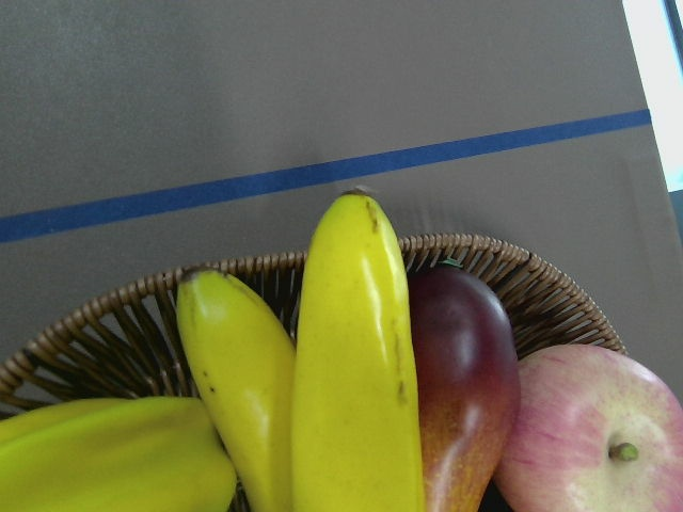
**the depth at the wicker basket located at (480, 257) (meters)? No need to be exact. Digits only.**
0.23

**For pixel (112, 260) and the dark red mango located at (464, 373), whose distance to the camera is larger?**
pixel (112, 260)

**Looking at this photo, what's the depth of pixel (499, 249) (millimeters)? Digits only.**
223

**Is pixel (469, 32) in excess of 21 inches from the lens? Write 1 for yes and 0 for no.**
0

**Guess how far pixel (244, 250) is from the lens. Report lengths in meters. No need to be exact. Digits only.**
0.23

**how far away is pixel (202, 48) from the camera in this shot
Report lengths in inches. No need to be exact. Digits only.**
9

